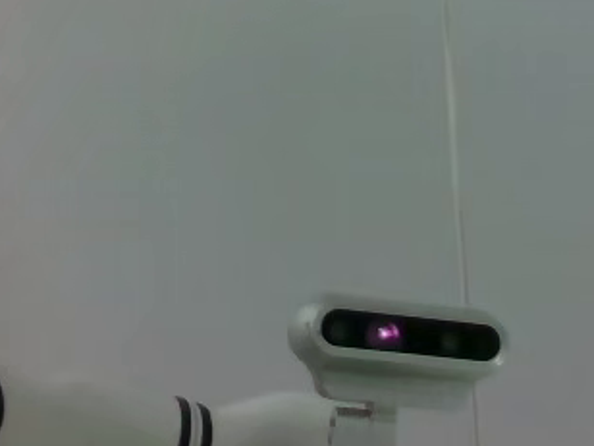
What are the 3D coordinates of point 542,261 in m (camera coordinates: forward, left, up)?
(0.840, -0.178, -0.028)

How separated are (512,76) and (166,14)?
256 millimetres

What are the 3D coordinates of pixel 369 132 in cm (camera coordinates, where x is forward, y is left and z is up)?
(84.4, -5.2, 6.6)

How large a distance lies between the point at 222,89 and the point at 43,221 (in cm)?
15.8

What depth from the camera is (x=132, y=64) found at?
84.8cm

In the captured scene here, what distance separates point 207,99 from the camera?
2.778 ft

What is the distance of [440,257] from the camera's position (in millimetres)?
841

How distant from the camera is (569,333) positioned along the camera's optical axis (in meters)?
0.840

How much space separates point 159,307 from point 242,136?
0.136 meters

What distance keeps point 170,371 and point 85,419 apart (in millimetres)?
297

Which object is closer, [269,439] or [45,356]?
[269,439]

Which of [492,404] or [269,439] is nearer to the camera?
[269,439]

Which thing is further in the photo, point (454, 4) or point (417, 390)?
point (454, 4)

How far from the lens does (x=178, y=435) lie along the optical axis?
0.572 metres

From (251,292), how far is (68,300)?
0.424 feet

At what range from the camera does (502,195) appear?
842 mm

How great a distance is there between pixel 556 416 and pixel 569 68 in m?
0.251

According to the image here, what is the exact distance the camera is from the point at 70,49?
0.850 m

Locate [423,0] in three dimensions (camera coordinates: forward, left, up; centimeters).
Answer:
(84.5, -9.2, 16.3)

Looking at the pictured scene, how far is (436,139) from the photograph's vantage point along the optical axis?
843 millimetres

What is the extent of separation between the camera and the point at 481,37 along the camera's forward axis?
33.20 inches
